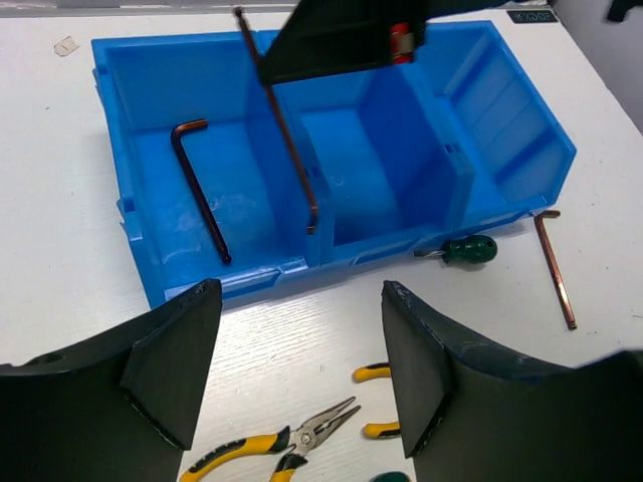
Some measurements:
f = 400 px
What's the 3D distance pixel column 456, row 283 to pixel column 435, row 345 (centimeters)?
~39.9 cm.

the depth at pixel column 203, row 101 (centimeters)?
~43.6 cm.

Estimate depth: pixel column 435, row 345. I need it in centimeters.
~8.4 cm.

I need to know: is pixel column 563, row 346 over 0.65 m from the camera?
No.

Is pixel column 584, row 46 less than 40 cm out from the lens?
No.

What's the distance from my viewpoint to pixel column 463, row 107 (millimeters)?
~549 mm.

